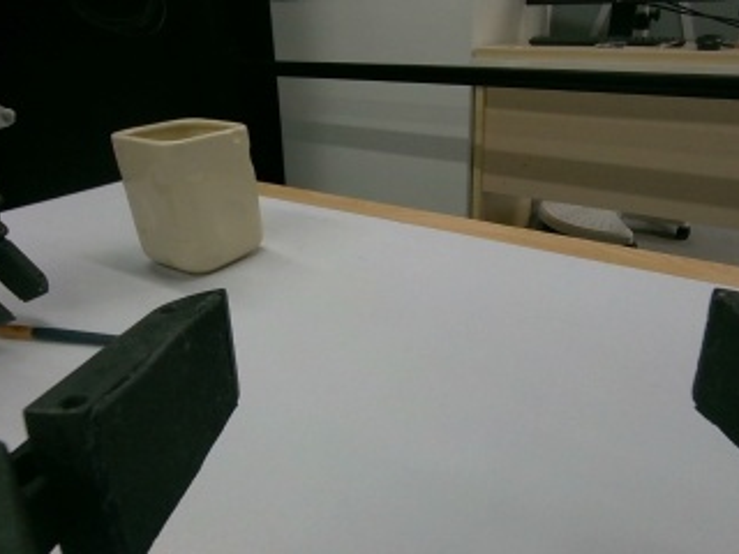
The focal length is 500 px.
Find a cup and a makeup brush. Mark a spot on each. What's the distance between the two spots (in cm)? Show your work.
Cup: at (183, 155), depth ≈ 35.3 cm
Makeup brush: at (17, 331), depth ≈ 32.0 cm
Offset across the image ≈ 15.1 cm
Depth offset = 35.3 − 32.0 = 3.3 cm
Distance = √(offset across the image² + depth offset²) = √(15.1² + 3.3²) = 15.5 cm
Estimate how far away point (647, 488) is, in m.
0.21
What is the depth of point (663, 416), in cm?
25.1
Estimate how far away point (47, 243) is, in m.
0.46
